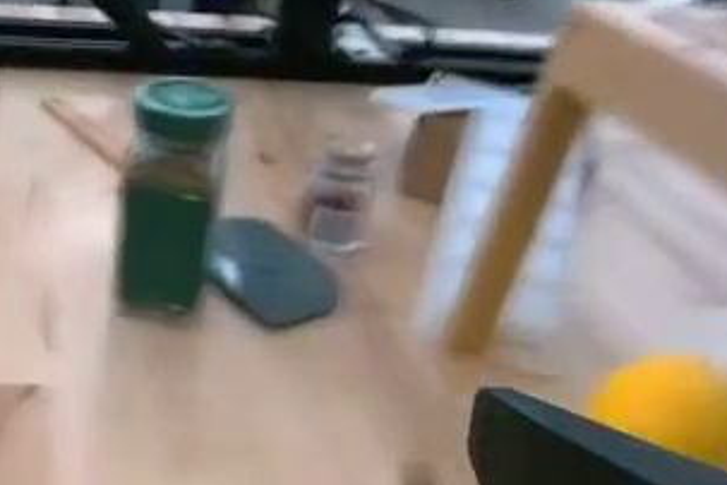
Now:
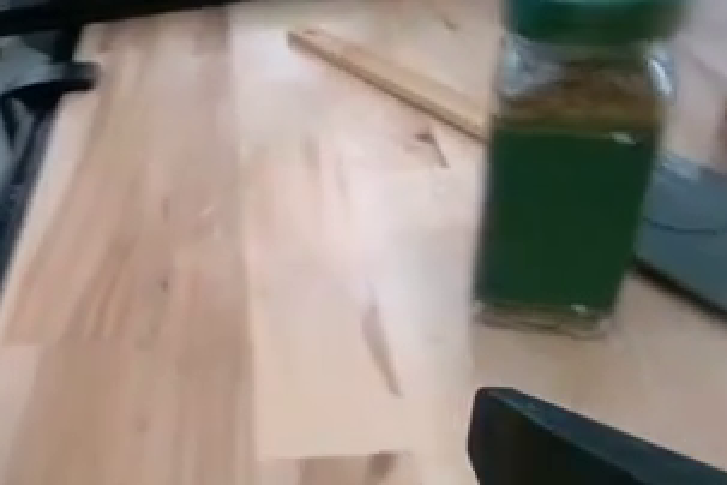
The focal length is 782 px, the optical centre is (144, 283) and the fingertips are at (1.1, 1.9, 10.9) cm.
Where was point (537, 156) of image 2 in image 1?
[146, 203]
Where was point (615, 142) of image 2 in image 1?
[187, 199]
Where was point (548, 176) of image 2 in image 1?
[152, 216]
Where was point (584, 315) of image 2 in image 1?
[176, 311]
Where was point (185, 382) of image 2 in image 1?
out of view
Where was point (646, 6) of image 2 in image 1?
[208, 122]
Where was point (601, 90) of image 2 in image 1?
[181, 167]
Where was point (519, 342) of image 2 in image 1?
[138, 326]
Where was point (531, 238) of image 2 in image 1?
[144, 256]
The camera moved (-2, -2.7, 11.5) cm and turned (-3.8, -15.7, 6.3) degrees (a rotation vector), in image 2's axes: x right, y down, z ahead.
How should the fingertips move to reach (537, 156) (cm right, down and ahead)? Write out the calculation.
Same point in image 1: (146, 203)
Lens distortion: small
Without the rotation = (146, 203) rotated by (3.8, 15.7, -6.3) degrees = (354, 134)
Shift in x = 354 - 537 = -183 px
Pixels from centre = 354 - 144 = 210 px
Depth = (focal length * move right - pixels from centre * move ahead) / shift = (782 * (-2) - 210 * 11.5) / (-183) = (-1564 - 2415) / (-183) = -3979 / (-183) = 21.7 cm
Right of the camera = (x - centre x) * depth / focal length = (537 - 144) * 21.7 / 782 = 10.9 cm
Down from the camera = (y - centre y) * depth / focal length = (156 - 283) * 21.7 / 782 = -3.5 cm
From the fingertips = (right, down, depth) - fingertips = (10.9, -3.5, 21.7) - (1.1, 1.9, 10.9) = (9.8, -5.4, 10.8) cm
Between the fingers? no
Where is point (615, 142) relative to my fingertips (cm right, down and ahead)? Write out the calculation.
Same point in image 1: (187, 199)
Lens distortion: small
Without the rotation = (187, 199) rotated by (3.8, 15.7, -6.3) degrees = (399, 123)
Shift in x = 399 - 615 = -216 px
Pixels from centre = 399 - 144 = 255 px
Depth = (focal length * move right - pixels from centre * move ahead) / shift = (782 * (-2) - 255 * 11.5) / (-216) = (-1564 - 2932.5) / (-216) = -4496.5 / (-216) = 20.8 cm
Right of the camera = (x - centre x) * depth / focal length = (615 - 144) * 20.8 / 782 = 12.5 cm
Down from the camera = (y - centre y) * depth / focal length = (142 - 283) * 20.8 / 782 = -3.8 cm
From the fingertips = (right, down, depth) - fingertips = (12.5, -3.8, 20.8) - (1.1, 1.9, 10.9) = (11.4, -5.7, 9.9) cm
Between the fingers? no
